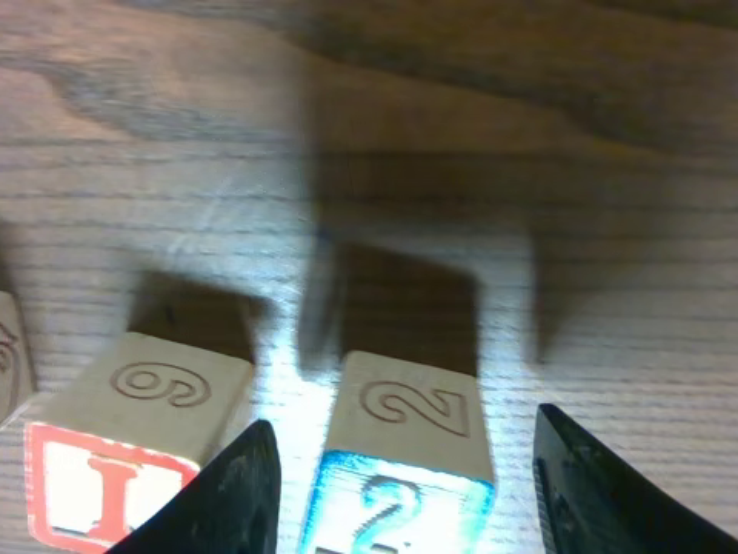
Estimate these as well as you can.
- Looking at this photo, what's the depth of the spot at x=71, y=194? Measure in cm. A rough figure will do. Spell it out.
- ten centimetres
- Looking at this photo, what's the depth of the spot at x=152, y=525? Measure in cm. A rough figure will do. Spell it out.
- six centimetres
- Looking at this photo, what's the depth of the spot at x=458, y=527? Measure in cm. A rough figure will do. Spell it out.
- eight centimetres
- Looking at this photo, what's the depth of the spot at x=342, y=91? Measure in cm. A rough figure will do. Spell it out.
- nine centimetres
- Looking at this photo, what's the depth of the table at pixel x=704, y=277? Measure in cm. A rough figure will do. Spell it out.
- nine centimetres
